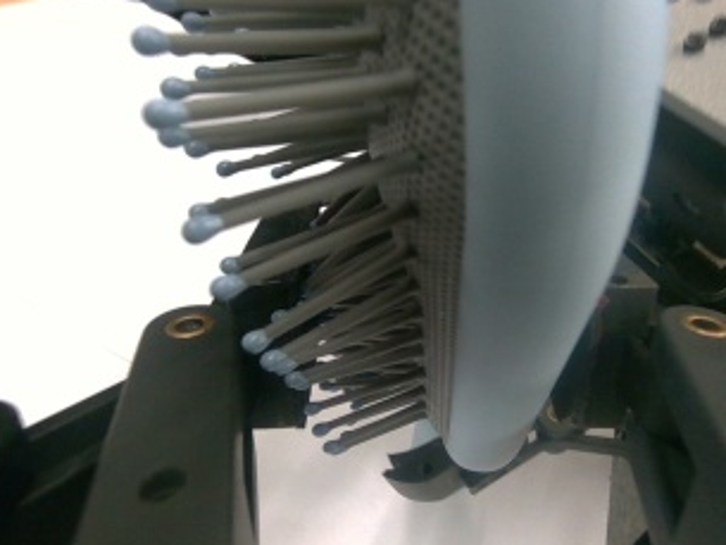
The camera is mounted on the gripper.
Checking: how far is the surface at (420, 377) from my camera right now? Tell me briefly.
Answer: Roughly 0.091 m.
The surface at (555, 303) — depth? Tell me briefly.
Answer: About 0.060 m.
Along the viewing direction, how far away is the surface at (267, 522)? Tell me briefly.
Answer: Roughly 0.200 m from the viewpoint.
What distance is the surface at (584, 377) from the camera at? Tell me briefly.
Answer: Roughly 0.088 m from the viewpoint.
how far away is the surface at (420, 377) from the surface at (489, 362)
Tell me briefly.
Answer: Somewhere around 0.022 m.
